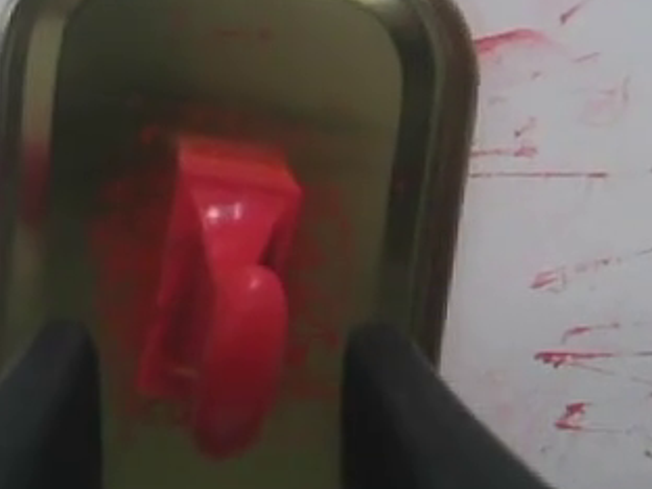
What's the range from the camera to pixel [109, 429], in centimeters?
20.0 centimeters

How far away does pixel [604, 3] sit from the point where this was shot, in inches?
7.8 inches

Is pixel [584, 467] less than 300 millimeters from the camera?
Yes

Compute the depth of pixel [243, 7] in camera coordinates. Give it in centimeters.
18.5 centimeters

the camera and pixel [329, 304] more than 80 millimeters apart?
Yes

